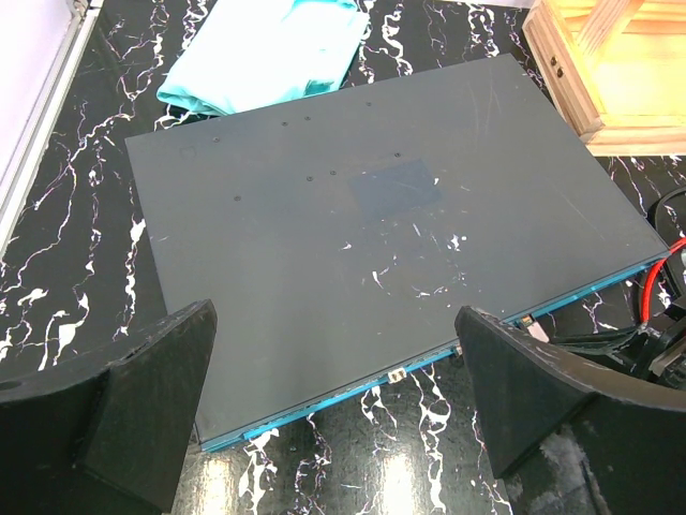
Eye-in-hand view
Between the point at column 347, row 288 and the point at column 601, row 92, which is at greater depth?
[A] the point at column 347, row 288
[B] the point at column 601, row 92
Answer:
B
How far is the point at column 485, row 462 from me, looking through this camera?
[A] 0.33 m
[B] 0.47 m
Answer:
A
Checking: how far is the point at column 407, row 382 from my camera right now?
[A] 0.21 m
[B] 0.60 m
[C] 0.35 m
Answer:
C
